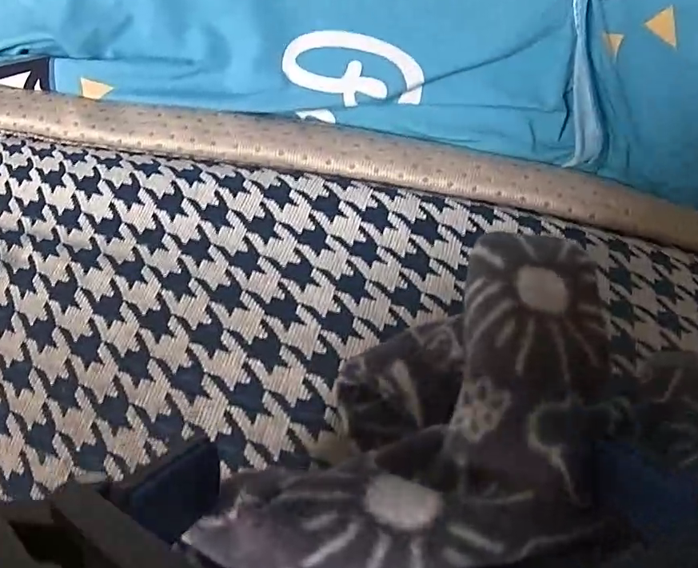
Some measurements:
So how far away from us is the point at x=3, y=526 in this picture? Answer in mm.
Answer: approximately 72 mm
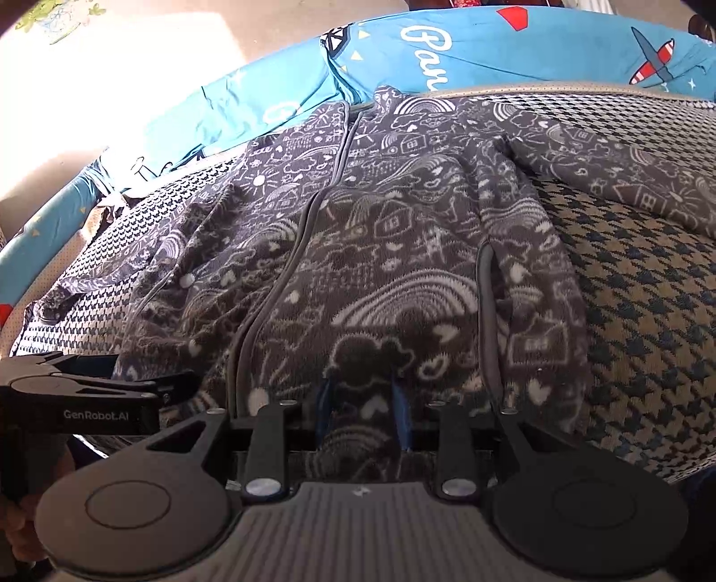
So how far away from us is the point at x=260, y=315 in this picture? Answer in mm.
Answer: approximately 197 mm
